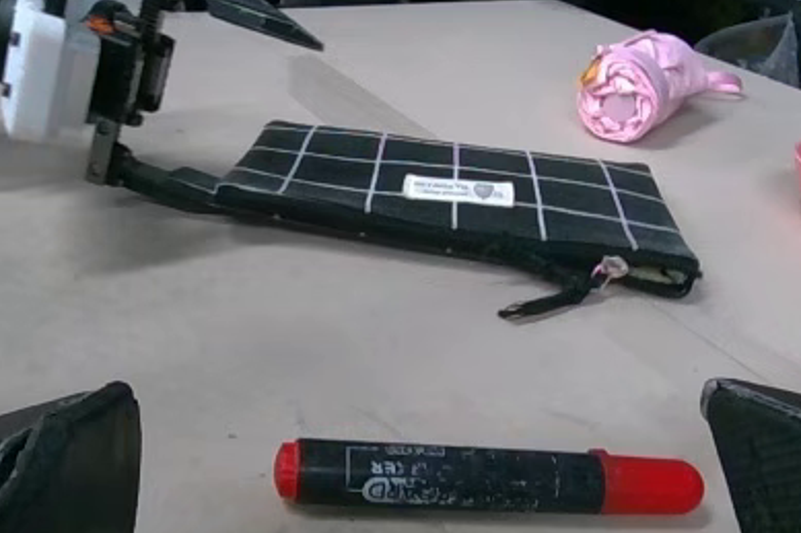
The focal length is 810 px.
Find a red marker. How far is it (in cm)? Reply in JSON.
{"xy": [318, 472], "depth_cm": 22.7}
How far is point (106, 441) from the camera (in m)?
0.089
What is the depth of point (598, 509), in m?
0.234
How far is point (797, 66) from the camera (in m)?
0.897
